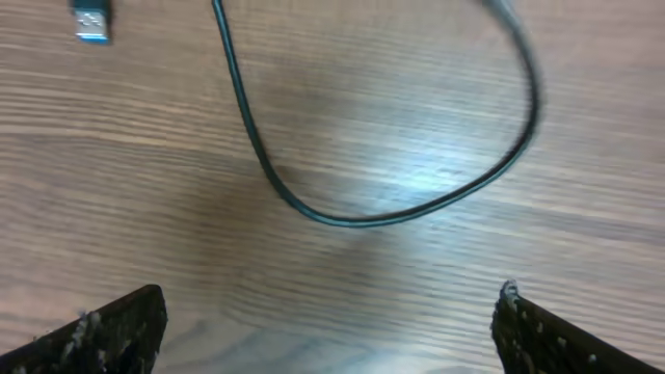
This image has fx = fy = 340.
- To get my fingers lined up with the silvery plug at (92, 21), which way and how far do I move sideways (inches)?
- 5.0 inches to the left.
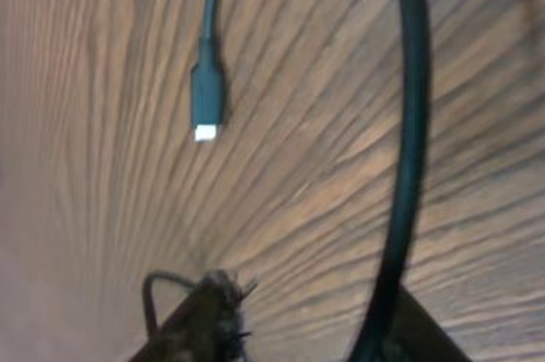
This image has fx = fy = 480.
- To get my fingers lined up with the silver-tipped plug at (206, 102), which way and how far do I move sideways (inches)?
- 1.5 inches to the left.
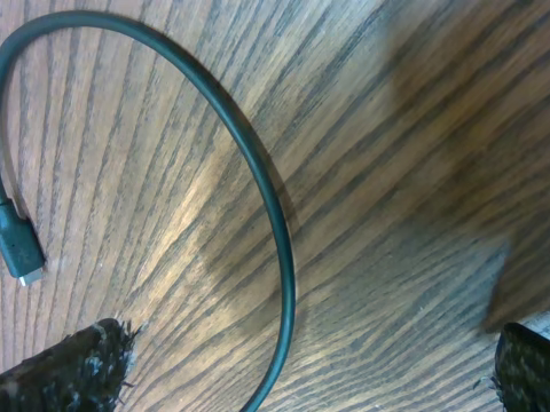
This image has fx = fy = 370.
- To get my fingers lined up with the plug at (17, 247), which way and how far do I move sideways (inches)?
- 5.0 inches to the left.
